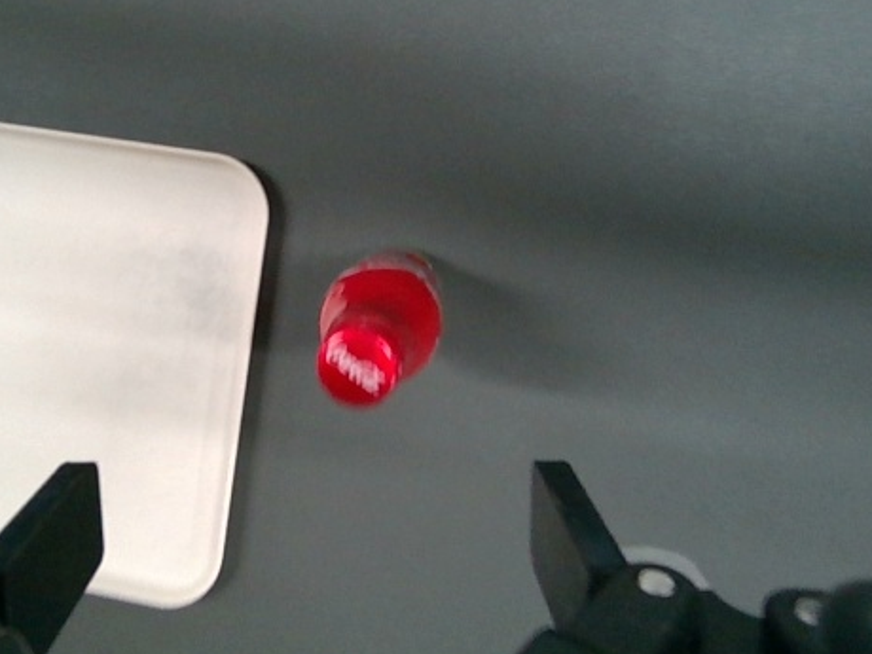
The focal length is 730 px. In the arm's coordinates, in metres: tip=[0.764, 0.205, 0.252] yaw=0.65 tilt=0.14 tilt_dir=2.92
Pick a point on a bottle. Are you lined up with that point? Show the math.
Bottle: at (380, 313)
Spot straight below the gripper: (346, 385)
Gap right in the picture ≈ 0.009 m
Gap up in the picture ≈ 0.021 m
Picture right, in the arm's axes = (cos(yaw), sin(yaw)) = (cos(0.65), sin(0.65)) = (0.796, 0.605)
Picture up, in the arm's axes = (-sin(yaw), cos(yaw)) = (-0.605, 0.796)
Move = gap right × picture right + gap up × picture up = 0.009 × (0.796, 0.605) + 0.021 × (-0.605, 0.796) = (-0.006, 0.022) m
Target = tip + move = (0.764, 0.205) + (-0.006, 0.022) = (0.758, 0.227) m
Length of the move = √((-0.006)² + 0.022²) = 0.023 m
Lined up (within 0.02 m)? 0.023 ≥ 0.02, so no
